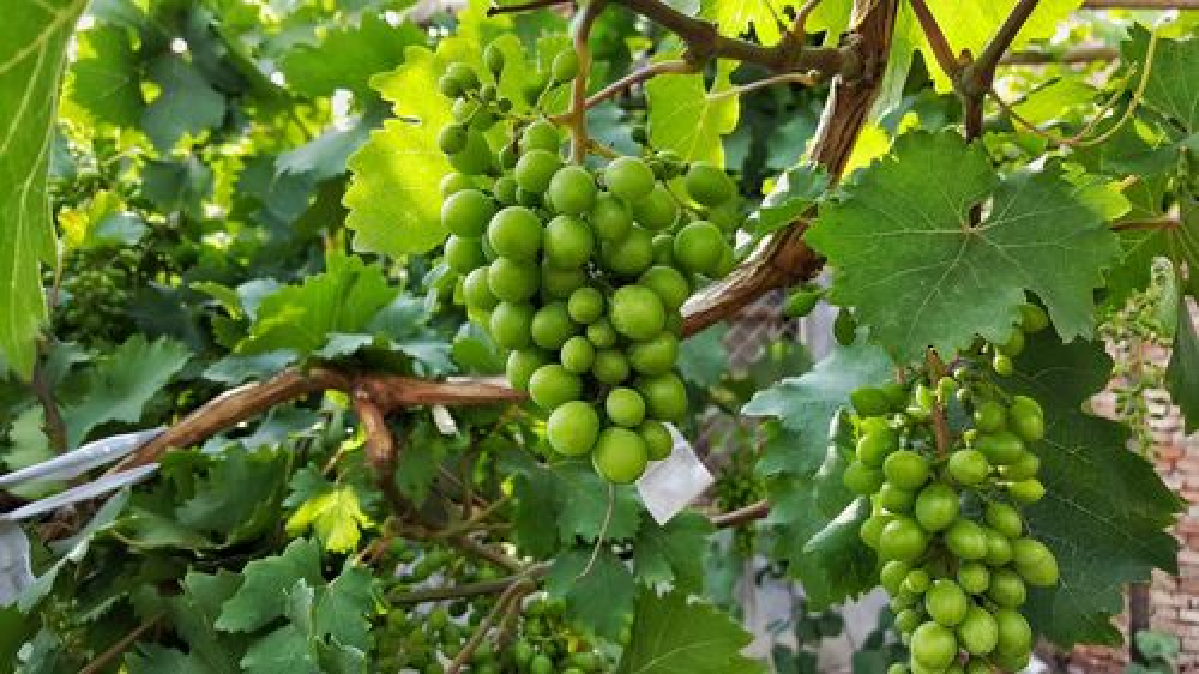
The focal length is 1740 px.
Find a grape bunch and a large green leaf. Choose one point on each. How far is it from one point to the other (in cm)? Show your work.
Grape bunch: at (579, 267), depth ≈ 59.0 cm
Large green leaf: at (955, 257), depth ≈ 62.5 cm
Gap across the image ≈ 13.5 cm
Depth gap = 62.5 - 59.0 = 3.5 cm
Total distance = √(gap across the image² + depth gap²) = √(13.5² + 3.5²) = 13.9 cm
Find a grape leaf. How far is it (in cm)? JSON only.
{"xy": [1089, 497], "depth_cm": 68.8}
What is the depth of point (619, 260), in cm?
59.0
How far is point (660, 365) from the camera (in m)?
0.584
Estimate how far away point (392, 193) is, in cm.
73.2
